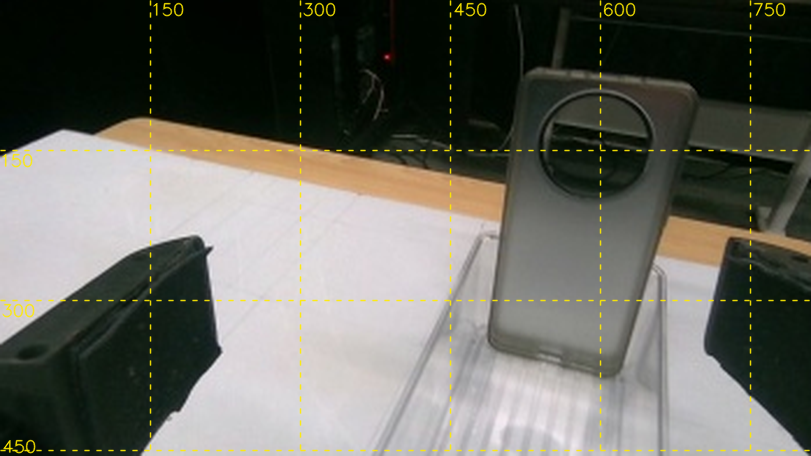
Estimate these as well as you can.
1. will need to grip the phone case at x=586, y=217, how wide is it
7.9cm.
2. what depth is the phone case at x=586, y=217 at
26.0cm.
